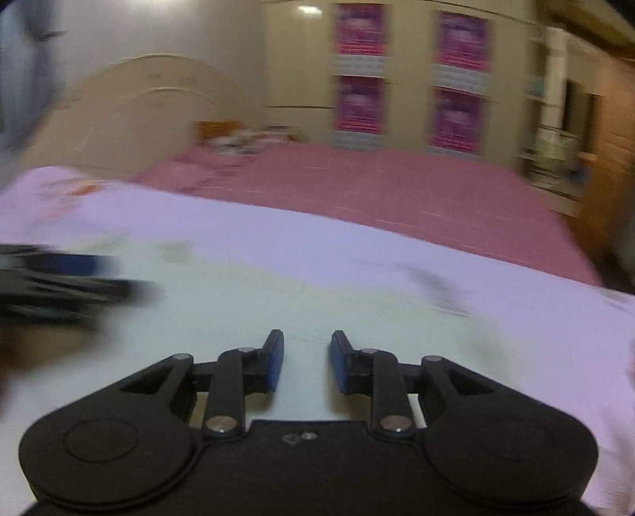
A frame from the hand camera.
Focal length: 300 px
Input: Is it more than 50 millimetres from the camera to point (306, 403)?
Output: Yes
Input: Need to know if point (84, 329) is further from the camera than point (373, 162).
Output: No
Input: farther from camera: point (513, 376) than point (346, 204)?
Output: No
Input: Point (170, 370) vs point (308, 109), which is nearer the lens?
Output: Point (170, 370)
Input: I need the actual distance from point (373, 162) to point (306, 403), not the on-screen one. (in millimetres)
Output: Approx. 1410 millimetres
